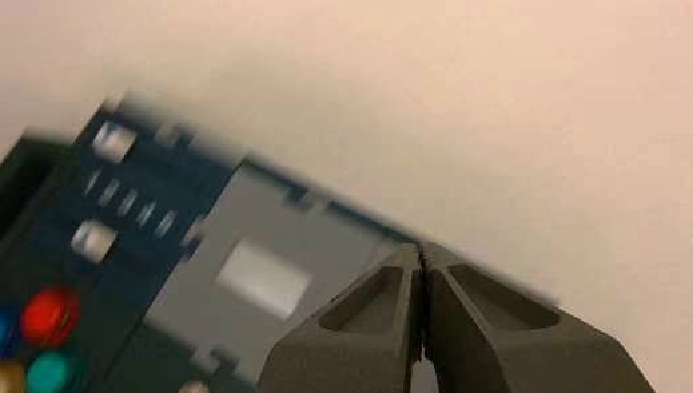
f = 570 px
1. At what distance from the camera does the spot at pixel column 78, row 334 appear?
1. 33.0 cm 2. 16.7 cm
1
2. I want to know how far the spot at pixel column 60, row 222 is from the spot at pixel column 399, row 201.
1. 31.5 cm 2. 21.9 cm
2
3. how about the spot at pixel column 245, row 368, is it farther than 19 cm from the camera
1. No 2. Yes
2
